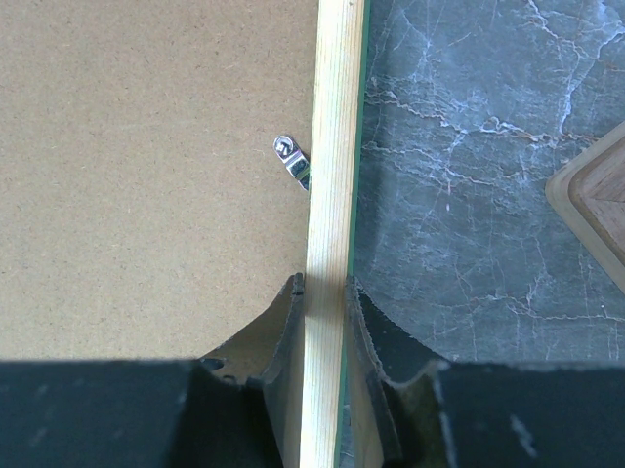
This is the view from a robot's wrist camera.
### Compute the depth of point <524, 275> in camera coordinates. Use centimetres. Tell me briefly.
Roughly 15.2 centimetres.

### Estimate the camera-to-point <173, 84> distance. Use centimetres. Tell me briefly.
15.9 centimetres from the camera.

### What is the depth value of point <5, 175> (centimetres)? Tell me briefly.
Somewhere near 17.7 centimetres.

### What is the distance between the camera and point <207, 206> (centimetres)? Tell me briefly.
Looks like 16.2 centimetres.

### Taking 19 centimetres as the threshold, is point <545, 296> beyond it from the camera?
no

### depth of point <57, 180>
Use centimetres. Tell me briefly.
Point <57, 180> sits about 17.2 centimetres away.

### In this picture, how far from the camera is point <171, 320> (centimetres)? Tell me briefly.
Depth: 17.1 centimetres.

